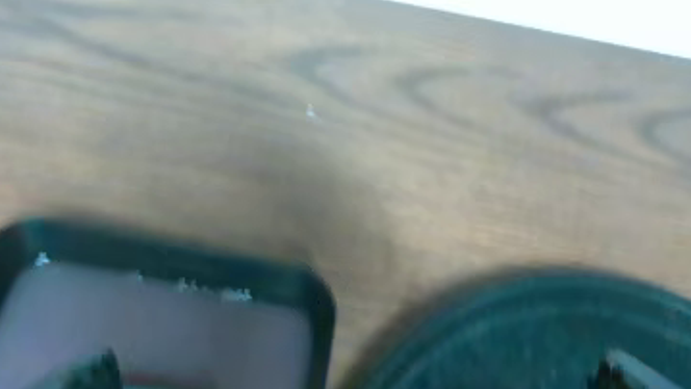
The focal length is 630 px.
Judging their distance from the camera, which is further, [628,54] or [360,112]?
[628,54]

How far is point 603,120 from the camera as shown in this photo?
51.5cm

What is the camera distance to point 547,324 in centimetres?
39.9

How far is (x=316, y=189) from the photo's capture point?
0.430 metres

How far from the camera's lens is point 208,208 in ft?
1.338

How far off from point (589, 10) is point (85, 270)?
45.4 centimetres

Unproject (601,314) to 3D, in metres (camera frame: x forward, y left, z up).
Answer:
(0.409, -0.168, -0.078)

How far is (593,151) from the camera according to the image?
495 mm

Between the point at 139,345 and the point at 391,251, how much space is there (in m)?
0.164

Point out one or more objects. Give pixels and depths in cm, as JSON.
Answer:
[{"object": "brown tray", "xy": [151, 332], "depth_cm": 35.6}]

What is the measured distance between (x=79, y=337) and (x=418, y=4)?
38.2 cm

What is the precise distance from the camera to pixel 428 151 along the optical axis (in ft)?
1.527

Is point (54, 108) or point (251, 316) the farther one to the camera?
point (54, 108)

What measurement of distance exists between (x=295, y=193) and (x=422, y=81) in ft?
0.500

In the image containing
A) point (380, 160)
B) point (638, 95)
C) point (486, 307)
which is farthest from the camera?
point (638, 95)

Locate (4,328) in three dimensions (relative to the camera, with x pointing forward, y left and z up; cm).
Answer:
(34.3, 18.4, -7.2)

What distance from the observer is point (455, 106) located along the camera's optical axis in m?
0.493

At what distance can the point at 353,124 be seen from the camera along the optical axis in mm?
466
